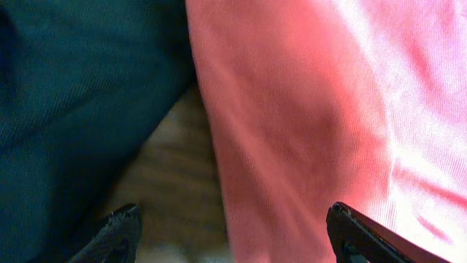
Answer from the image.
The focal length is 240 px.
Is the dark garment at pixel (x=103, y=75) on the gripper's line, within 3 cm?
[A] No
[B] Yes
A
Where do I need to move, side to side and up and down, to be pointing at the red cloth at pixel (x=307, y=147)?
[A] right 3.6 cm, then up 1.5 cm
[B] left 3.6 cm, then up 1.5 cm
A
How far must I push the gripper forward so the fingertips line up with the red cloth at pixel (x=307, y=147)?
[A] 2.8 cm
[B] 5.8 cm
A
